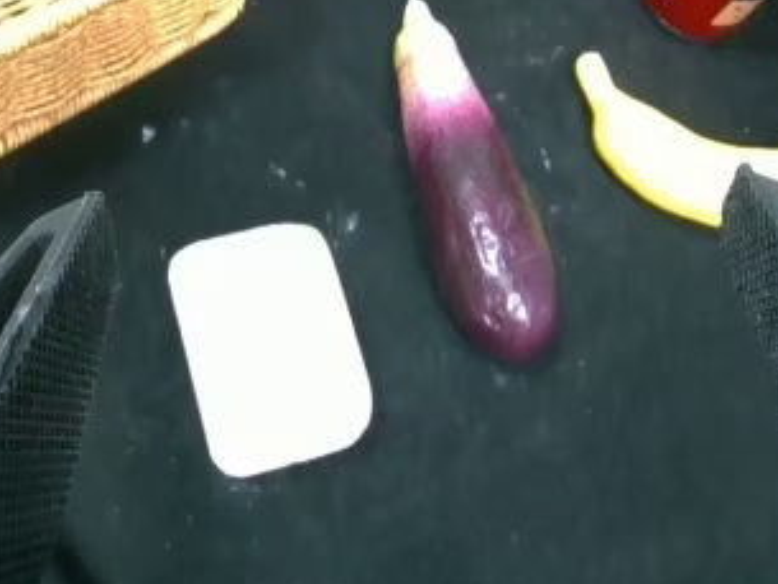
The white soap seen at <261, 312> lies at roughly 0.296 m from the camera.
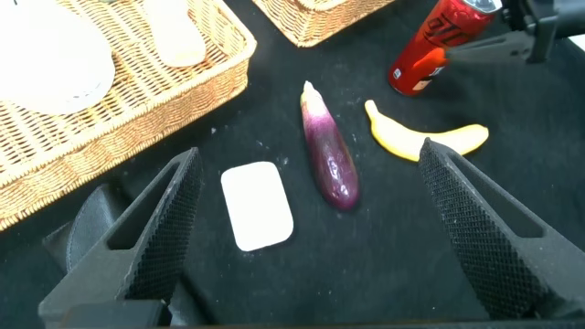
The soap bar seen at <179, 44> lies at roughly 0.334 m from the camera.
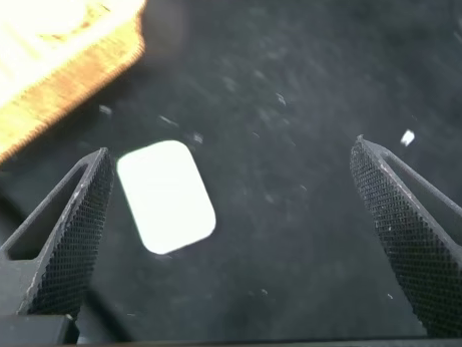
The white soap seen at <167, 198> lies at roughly 0.275 m from the camera.
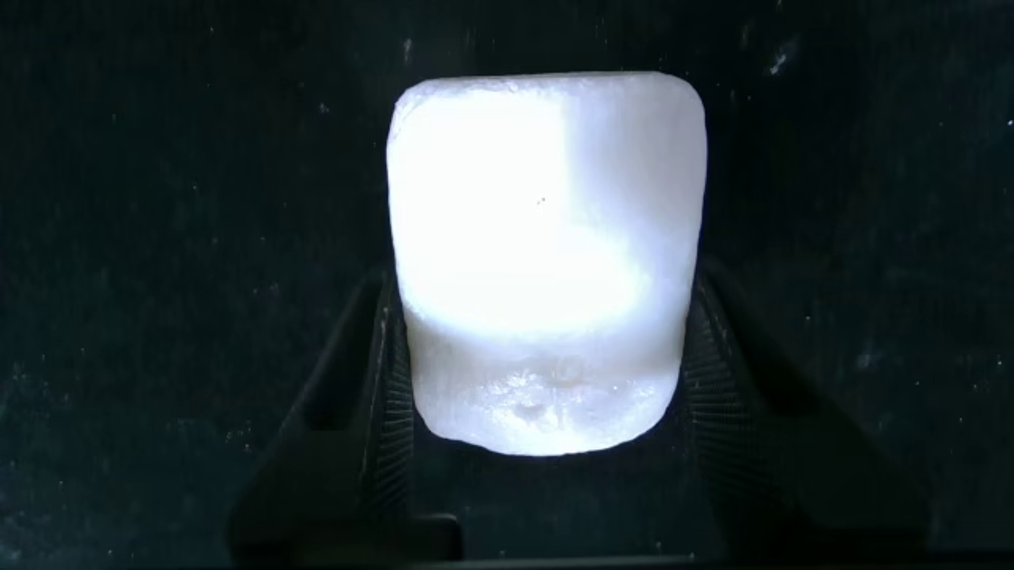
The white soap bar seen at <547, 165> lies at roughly 0.093 m from the camera.
